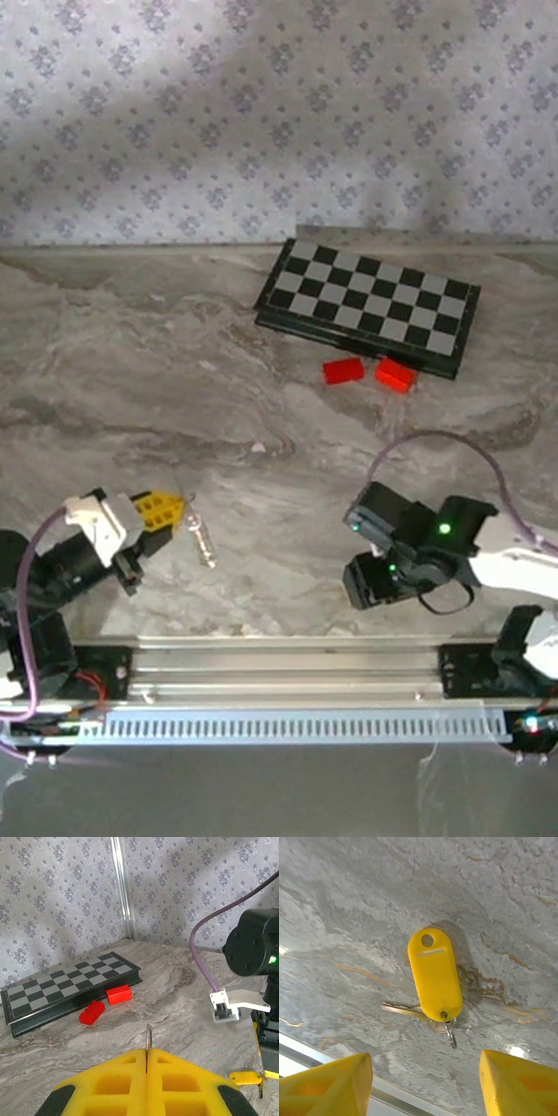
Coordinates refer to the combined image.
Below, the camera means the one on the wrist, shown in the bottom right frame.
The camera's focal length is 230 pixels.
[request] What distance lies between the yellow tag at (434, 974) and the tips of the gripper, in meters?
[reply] 0.042m
